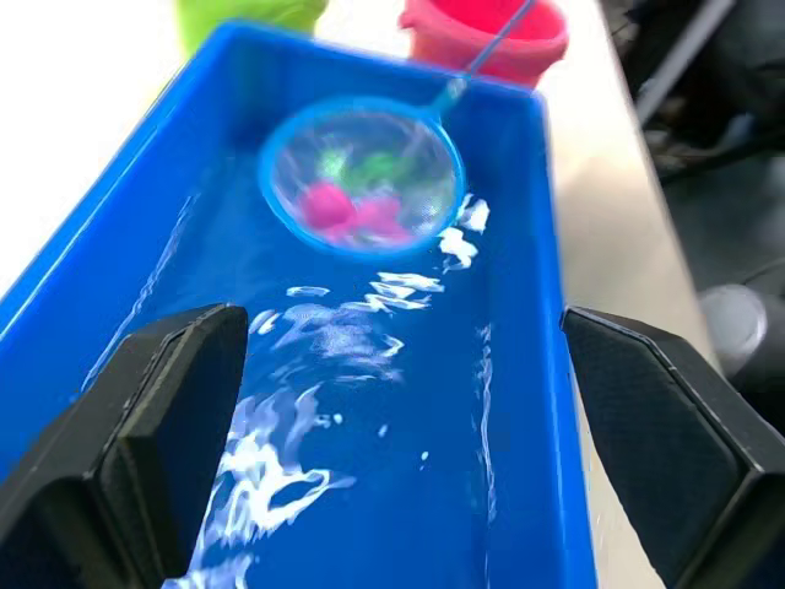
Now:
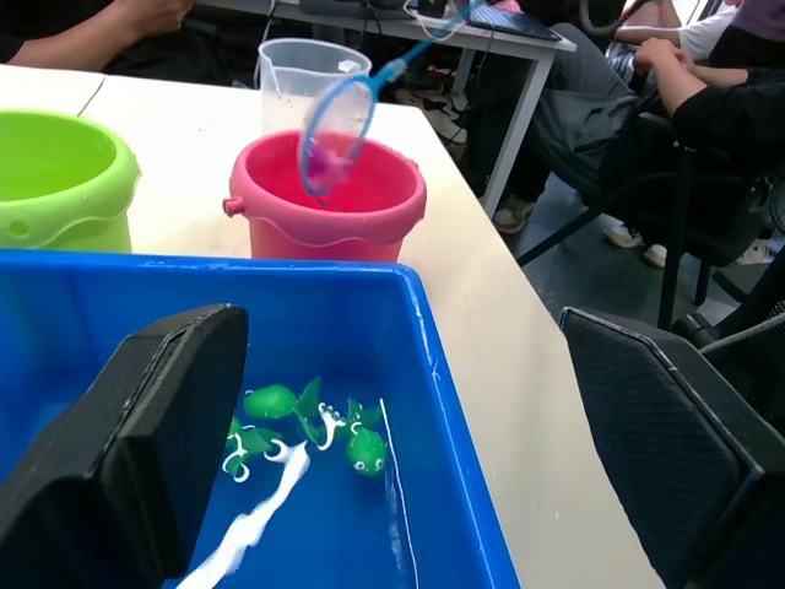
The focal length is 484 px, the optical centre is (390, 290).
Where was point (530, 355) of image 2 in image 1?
[632, 235]
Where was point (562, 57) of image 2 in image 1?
out of view
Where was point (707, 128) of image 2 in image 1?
out of view
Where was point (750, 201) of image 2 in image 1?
out of view
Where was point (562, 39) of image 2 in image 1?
out of view
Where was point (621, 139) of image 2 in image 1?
out of view
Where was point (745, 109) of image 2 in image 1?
out of view
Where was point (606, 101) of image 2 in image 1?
out of view
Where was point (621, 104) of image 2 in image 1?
out of view
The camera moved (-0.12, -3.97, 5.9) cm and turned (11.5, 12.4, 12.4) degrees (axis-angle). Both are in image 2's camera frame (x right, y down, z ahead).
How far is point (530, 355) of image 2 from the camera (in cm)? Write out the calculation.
In image 1: (632, 235)
Lens distortion: small
Corrected for the turn = (632, 235) rotated by (-11.5, -12.4, -12.4) degrees = (505, 297)
Disparity in y = 297 − 355 = -58 px
Pixels from centre = 297 − 290 = 7 px
Depth = (focal length × move down − pixels from centre × move ahead) ÷ disparity = (484 × (-3.97) − 7 × 5.9) ÷ (-58) = (-1921.48 − 41.3) ÷ (-58) = -1962.78 ÷ (-58) = 33.8 cm
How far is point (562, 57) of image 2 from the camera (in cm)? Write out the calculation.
In image 1: out of view, so can't triangulate
Estimated depth ≈ 115.9 cm
